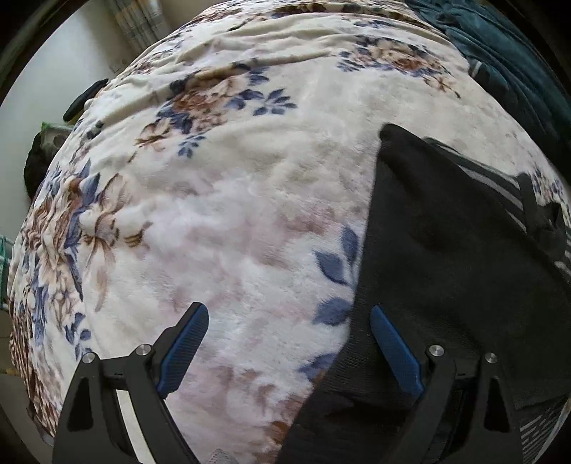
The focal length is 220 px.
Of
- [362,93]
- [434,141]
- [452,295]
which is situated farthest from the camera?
[362,93]

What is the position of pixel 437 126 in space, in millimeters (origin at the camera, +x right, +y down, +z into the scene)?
(156, -120, 165)

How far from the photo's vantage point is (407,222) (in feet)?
0.43

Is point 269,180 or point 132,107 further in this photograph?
point 132,107

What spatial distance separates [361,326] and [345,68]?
27.9 cm

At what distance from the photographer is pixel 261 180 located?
154 millimetres

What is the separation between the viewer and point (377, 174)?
0.498 feet

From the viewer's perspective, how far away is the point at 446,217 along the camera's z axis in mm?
121

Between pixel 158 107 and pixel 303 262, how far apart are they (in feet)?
0.84

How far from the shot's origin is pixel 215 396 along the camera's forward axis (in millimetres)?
110

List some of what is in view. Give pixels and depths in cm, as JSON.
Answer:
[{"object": "black garment", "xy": [446, 257], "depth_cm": 11.6}, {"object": "floral blanket", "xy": [232, 200], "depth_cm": 15.1}]

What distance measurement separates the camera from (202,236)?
0.472 feet

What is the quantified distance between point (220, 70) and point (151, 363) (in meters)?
0.29

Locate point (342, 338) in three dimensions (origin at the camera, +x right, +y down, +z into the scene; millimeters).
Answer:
(33, 59, 121)

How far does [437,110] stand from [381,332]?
0.24 meters

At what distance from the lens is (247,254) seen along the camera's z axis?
5.53 inches

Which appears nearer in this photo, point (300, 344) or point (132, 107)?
point (300, 344)

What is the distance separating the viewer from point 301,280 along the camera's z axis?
0.439ft
